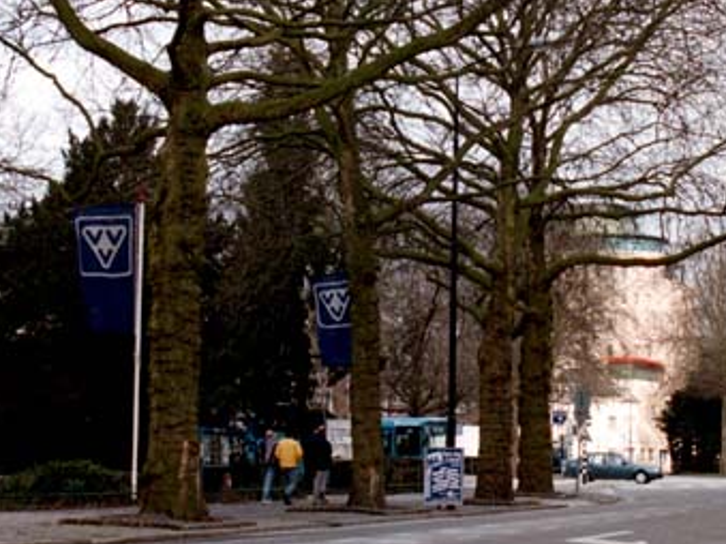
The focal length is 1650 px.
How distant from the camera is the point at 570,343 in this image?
71451 mm

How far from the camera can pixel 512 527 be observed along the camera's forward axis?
87.5ft

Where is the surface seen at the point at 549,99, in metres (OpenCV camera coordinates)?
(4.37, -4.05, 38.48)

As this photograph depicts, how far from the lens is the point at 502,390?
42.2 metres

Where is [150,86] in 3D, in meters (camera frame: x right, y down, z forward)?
(-3.31, -2.91, 26.20)

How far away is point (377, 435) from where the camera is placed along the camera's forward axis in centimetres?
3441

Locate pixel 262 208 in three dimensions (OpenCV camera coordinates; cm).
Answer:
(-213, -135, 3554)

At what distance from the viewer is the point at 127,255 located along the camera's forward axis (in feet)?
89.3

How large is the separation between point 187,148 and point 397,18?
4.66 meters

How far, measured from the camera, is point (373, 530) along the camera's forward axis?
85.8ft

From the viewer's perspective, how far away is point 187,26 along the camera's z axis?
25632 millimetres

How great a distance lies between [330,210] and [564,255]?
1233 cm

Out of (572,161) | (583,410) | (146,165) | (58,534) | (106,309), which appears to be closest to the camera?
(58,534)

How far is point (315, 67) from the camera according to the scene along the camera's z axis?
32.6 metres

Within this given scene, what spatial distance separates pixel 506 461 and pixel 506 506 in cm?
178

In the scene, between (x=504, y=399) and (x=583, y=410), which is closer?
(x=504, y=399)

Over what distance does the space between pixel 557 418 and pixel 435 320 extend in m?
13.1

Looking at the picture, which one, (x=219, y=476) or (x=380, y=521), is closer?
(x=380, y=521)

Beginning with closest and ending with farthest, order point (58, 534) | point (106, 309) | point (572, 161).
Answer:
point (58, 534), point (106, 309), point (572, 161)

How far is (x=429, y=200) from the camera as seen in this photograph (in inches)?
1340

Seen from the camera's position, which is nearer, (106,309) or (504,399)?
(106,309)

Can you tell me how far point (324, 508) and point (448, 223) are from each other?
12.6 m

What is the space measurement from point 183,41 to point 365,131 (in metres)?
11.2
